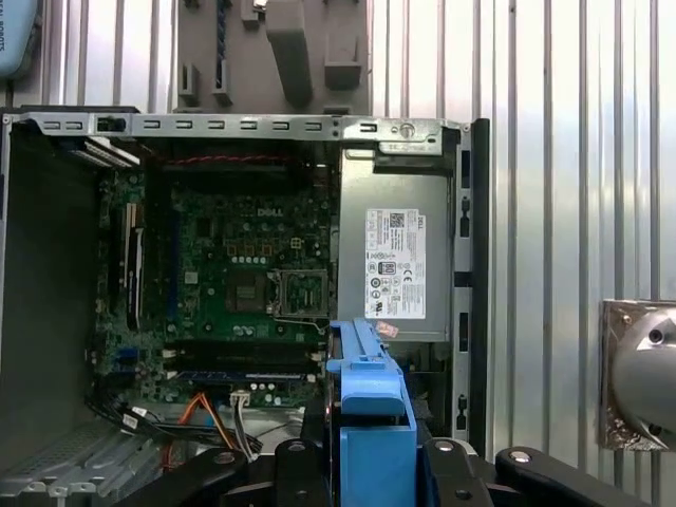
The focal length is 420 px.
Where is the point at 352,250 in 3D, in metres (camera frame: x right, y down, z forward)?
(0.012, -0.005, 0.296)

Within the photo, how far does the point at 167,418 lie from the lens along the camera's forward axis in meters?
0.42

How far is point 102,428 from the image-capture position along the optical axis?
41.3 centimetres

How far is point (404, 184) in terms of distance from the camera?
0.30 metres

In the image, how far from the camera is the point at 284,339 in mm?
433

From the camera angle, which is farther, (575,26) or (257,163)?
(575,26)

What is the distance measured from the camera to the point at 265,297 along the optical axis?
43.3 centimetres

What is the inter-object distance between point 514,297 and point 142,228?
0.38 m

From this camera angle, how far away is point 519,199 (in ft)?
1.50

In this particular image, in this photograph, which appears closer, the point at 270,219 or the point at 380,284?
the point at 380,284

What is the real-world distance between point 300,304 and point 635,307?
356 mm

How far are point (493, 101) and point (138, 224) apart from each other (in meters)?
0.40

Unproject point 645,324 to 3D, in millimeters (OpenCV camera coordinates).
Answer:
(322, 69, 430)

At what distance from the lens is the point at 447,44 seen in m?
0.47

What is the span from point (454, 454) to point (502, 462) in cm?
1.4

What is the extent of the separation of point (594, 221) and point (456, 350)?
28.6 cm

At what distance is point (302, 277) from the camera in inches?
16.95

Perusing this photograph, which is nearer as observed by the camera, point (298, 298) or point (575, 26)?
point (298, 298)

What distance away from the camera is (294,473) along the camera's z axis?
0.321ft

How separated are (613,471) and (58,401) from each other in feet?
1.86

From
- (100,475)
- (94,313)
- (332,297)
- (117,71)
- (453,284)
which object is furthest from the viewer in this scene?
(117,71)

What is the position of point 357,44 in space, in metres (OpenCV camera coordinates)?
(0.023, -0.219, 0.429)

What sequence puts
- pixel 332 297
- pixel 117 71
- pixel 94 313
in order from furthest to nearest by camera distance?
pixel 117 71 → pixel 94 313 → pixel 332 297
